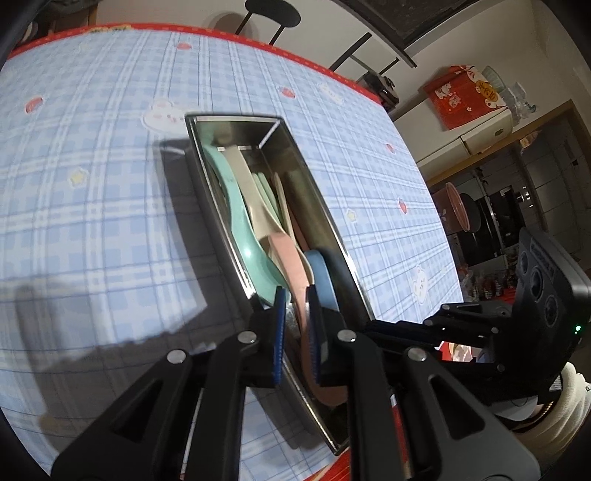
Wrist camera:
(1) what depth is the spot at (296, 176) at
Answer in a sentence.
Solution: Seen from the camera, the spot at (296, 176) lies at a depth of 17.4 cm.
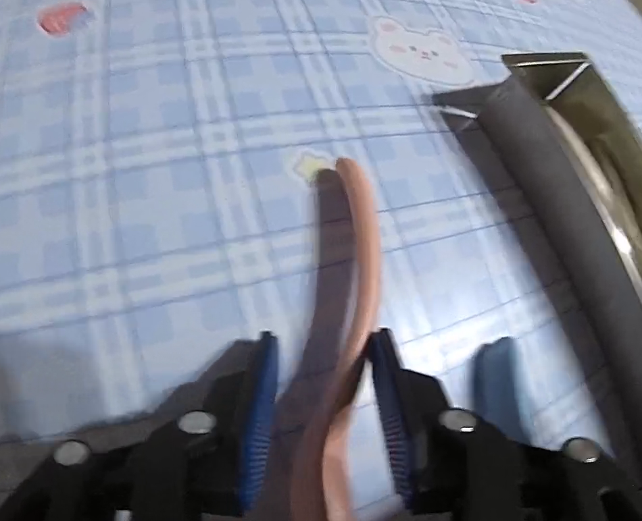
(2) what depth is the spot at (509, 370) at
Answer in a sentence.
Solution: Seen from the camera, the spot at (509, 370) lies at a depth of 14.0 cm.
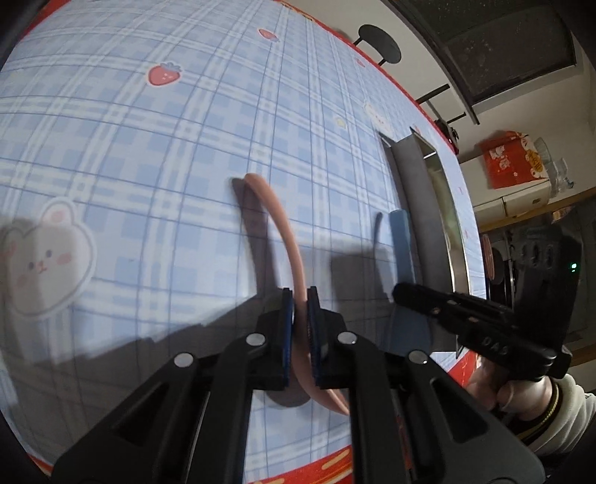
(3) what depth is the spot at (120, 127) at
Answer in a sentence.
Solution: Seen from the camera, the spot at (120, 127) lies at a depth of 9.0 cm.
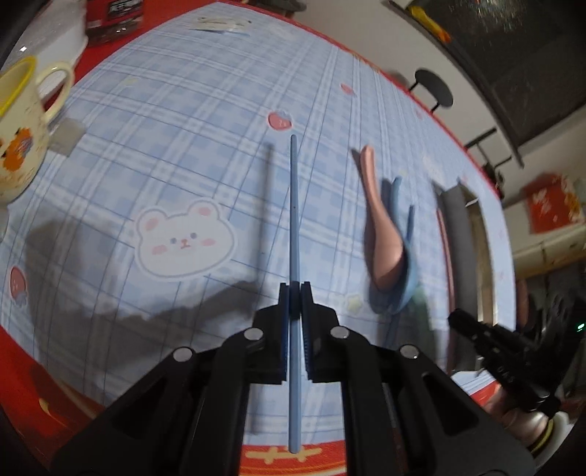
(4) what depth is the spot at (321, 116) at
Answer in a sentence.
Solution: Seen from the camera, the spot at (321, 116) lies at a depth of 22.6 cm.
